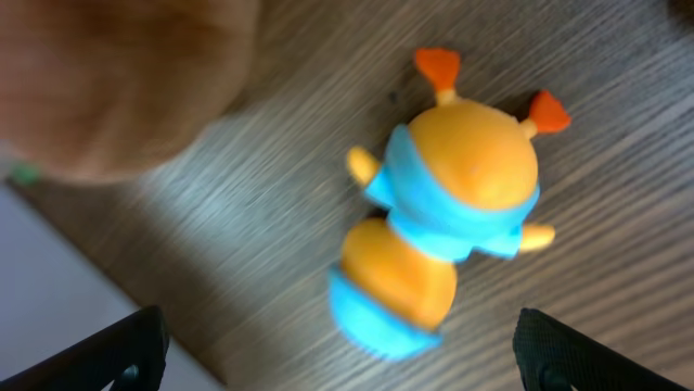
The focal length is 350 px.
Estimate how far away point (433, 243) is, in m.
0.123
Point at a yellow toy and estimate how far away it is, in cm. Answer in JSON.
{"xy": [451, 183], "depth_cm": 10.7}
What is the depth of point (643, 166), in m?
0.135
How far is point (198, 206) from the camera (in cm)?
18.4
